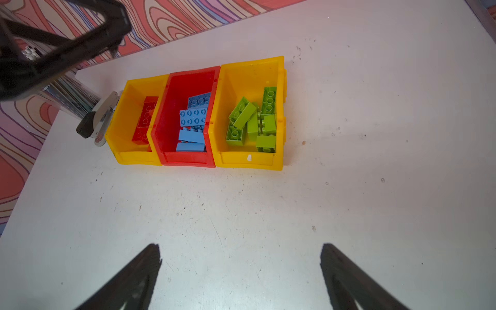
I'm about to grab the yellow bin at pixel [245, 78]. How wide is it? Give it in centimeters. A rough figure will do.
It measures about 12 centimeters.
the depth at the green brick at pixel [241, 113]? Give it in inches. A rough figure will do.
13 inches or so.
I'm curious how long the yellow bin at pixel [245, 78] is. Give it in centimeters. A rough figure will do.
I'd say 18 centimeters.
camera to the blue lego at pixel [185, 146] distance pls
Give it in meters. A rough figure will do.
Somewhere near 0.35 meters.
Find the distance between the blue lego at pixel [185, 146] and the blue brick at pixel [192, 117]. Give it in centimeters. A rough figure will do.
That's roughly 6 centimeters.
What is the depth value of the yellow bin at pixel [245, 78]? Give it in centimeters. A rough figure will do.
The yellow bin at pixel [245, 78] sits about 35 centimeters away.
